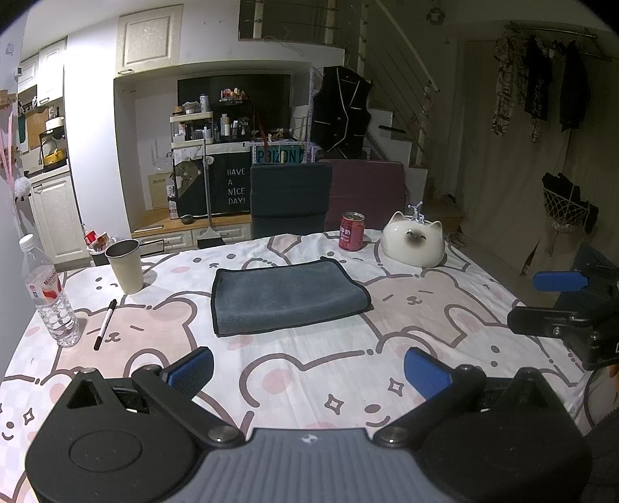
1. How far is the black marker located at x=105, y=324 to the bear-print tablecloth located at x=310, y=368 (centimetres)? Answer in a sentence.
The black marker located at x=105, y=324 and the bear-print tablecloth located at x=310, y=368 sit about 40.5 centimeters from each other.
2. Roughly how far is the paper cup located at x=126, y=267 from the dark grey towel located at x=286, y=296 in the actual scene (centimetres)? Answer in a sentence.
The vector from the paper cup located at x=126, y=267 to the dark grey towel located at x=286, y=296 has a length of 34.6 centimeters.
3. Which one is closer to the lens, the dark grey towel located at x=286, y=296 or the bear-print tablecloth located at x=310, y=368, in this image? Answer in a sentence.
The dark grey towel located at x=286, y=296 and the bear-print tablecloth located at x=310, y=368 differ in depth, and the closer of them is the bear-print tablecloth.
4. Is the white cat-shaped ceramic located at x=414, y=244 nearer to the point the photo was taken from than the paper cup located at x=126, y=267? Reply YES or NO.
NO.
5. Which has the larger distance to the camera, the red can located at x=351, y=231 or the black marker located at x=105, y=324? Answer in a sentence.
Measured from the camera, the farther of the red can located at x=351, y=231 and the black marker located at x=105, y=324 is the red can.
